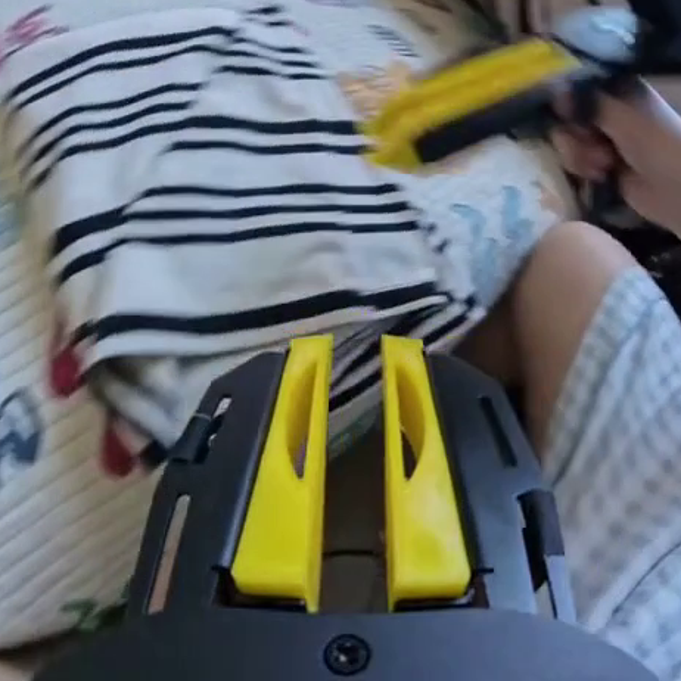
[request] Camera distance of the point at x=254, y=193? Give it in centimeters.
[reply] 34.0 centimeters
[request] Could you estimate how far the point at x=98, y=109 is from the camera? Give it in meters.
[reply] 0.286 meters
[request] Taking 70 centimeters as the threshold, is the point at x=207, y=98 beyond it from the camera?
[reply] no
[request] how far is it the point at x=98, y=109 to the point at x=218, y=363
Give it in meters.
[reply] 0.245 meters
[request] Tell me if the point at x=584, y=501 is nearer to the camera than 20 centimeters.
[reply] no
